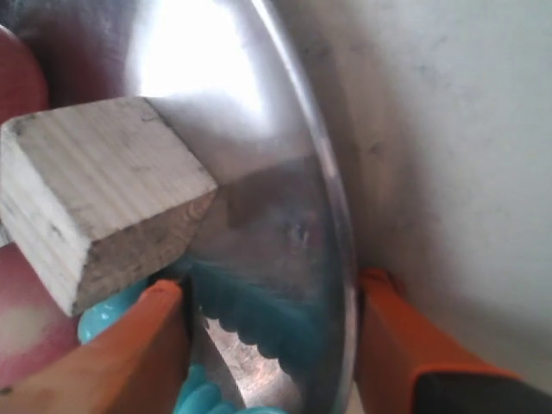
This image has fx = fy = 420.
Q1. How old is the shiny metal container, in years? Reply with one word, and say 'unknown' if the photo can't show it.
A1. Unknown

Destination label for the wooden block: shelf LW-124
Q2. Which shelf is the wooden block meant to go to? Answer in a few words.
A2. Shelf LW-124

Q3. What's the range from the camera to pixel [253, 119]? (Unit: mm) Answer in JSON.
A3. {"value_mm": 127}

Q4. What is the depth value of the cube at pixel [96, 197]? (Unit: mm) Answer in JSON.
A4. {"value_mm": 131}

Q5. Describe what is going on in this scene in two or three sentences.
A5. A gripper with orange fingers is positioned at the edge of a shiny metal container, with one finger on each side of its wall. Inside the container are a pale wooden-looking block, smooth red objects and something teal with a bumpy edge. A pale grey surface lies outside it.

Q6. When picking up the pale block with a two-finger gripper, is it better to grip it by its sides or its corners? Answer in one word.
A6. Sides

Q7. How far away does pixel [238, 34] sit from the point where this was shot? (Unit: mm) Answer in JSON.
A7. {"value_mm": 120}

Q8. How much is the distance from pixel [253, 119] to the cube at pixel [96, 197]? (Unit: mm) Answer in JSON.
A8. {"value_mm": 54}

